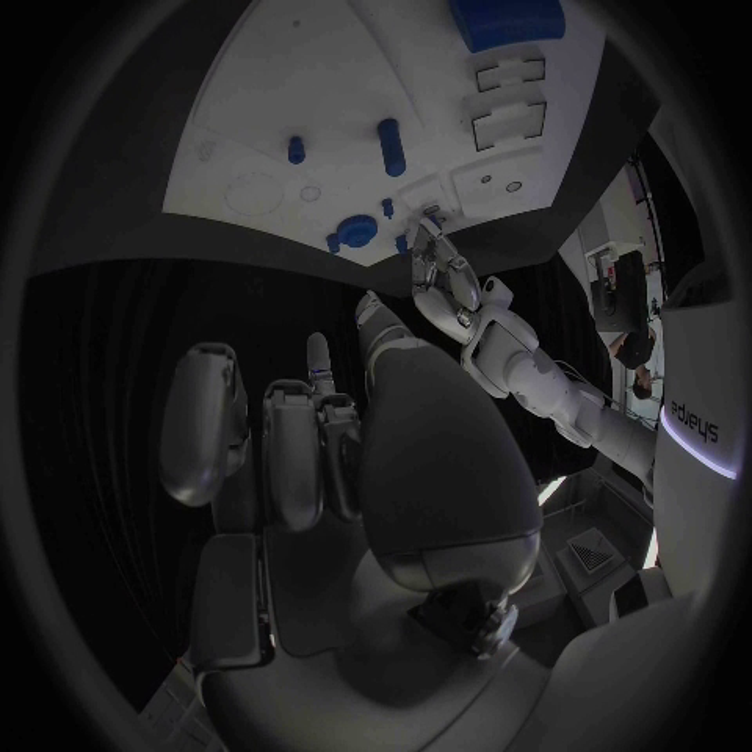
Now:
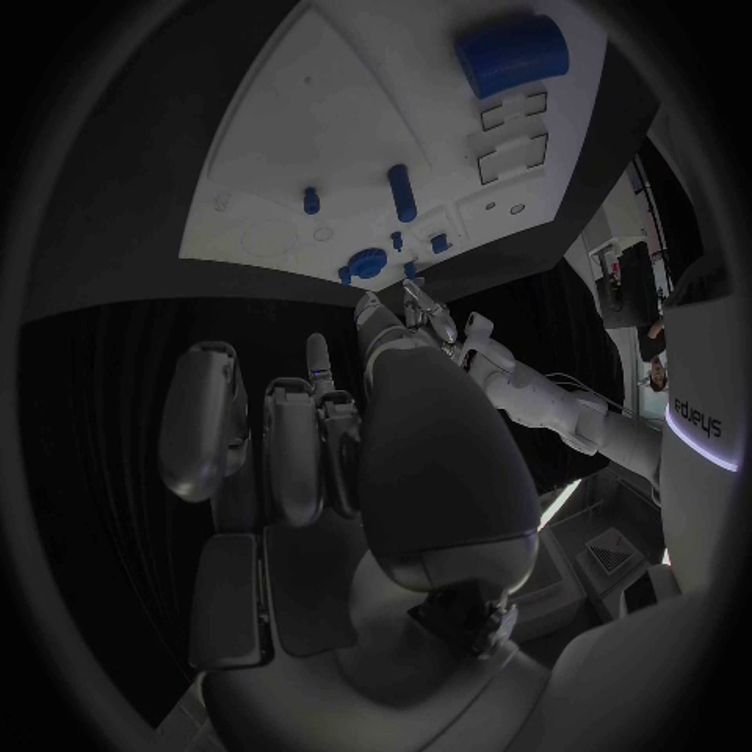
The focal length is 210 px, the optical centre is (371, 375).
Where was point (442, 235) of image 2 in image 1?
[435, 207]
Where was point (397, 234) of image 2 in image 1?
[388, 201]
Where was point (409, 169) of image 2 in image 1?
[400, 126]
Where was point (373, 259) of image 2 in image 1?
[362, 226]
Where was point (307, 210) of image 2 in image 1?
[292, 160]
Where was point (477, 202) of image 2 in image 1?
[471, 174]
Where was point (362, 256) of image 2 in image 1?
[351, 222]
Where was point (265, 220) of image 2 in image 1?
[250, 173]
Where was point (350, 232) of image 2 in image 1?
[338, 194]
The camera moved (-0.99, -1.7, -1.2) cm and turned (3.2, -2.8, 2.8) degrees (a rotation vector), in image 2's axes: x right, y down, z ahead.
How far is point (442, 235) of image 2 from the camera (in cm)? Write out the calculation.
Match in image 1: (435, 207)
Lens distortion: too large to triangulate
Depth ≈ 26.9 cm
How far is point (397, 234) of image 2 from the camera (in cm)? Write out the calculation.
Match in image 1: (388, 201)
Lens distortion: too large to triangulate
Depth ≈ 26.0 cm
